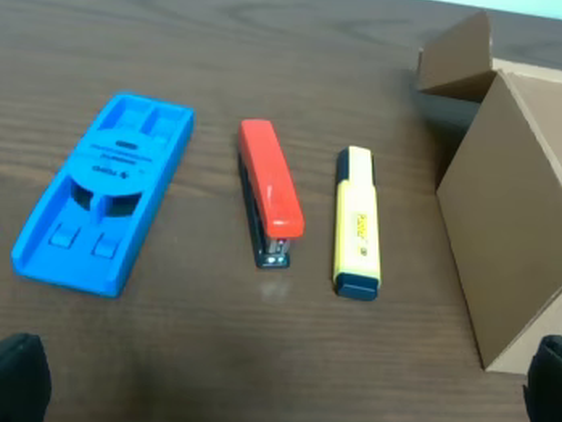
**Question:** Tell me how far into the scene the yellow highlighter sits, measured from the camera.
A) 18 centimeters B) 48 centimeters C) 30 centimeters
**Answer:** C

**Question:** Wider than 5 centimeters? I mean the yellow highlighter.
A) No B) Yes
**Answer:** A

